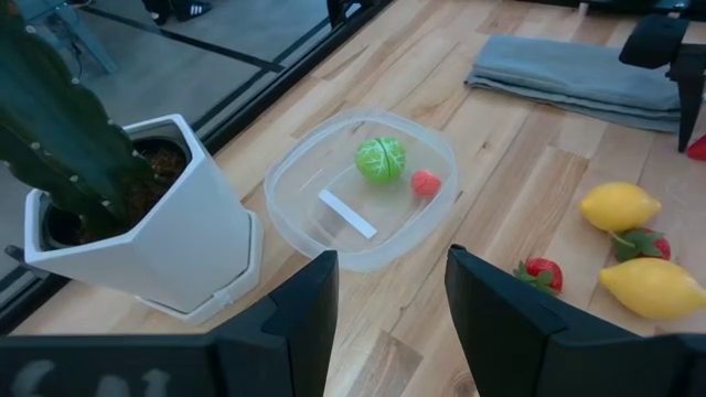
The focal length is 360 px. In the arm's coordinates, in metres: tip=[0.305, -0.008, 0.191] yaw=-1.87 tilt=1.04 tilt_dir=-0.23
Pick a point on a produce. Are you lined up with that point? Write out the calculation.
Produce: pixel (651, 285)
Spot straight below the gripper: below the picture
Gap right in the picture: about 0.180 m
Gap up in the picture: about 0.059 m
Picture right, in the arm's axes = (cos(yaw), sin(yaw)) = (cos(-1.87), sin(-1.87)) = (-0.295, -0.956)
Picture up, in the arm's axes = (-sin(yaw), cos(yaw)) = (0.956, -0.295)
Move = gap right * picture right + gap up * picture up = 0.180 * (-0.295, -0.956) + 0.059 * (0.956, -0.295) = (0.003, -0.189) m
Goal = tip + move = (0.305, -0.008) + (0.003, -0.189) = (0.308, -0.197) m
Length of the move = sqrt(0.003^2 + (-0.189)^2) = 0.189 m
Lined up (within 0.02 m)? 0.189 >= 0.02, so no
